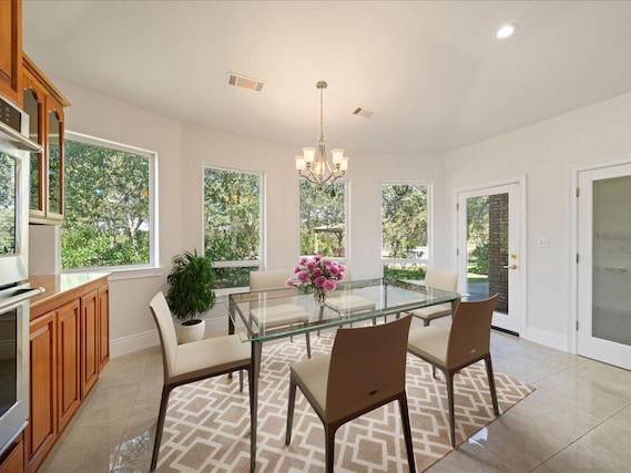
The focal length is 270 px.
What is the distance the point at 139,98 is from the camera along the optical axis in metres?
2.88

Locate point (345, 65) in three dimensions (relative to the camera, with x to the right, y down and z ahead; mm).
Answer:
(253, -1400, 2189)

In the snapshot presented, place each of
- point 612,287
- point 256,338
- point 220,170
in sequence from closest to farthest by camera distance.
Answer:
point 256,338
point 612,287
point 220,170

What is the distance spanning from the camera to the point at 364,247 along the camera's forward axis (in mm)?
4449

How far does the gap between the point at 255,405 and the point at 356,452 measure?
69 centimetres

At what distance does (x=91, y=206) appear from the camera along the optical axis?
297 cm

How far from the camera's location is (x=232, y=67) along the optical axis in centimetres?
228

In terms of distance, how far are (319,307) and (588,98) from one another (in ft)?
11.0

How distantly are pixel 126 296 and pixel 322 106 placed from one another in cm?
296

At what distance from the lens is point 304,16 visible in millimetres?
1728

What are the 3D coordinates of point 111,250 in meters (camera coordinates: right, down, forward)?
(-2.25, 0.16, 3.11)

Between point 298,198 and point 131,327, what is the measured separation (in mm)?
2657

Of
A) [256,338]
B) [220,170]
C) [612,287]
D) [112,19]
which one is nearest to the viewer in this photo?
[256,338]

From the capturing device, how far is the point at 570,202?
113 inches

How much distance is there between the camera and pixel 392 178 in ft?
14.7

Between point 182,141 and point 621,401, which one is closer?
point 621,401

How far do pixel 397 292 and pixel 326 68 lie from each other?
2188 mm

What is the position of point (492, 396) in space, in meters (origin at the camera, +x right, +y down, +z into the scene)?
(1.31, 1.17, 1.90)

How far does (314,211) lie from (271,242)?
89 centimetres

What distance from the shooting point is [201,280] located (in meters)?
3.23

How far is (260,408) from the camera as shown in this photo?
210 centimetres

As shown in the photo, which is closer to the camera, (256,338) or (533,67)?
(256,338)

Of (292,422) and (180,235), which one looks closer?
(292,422)
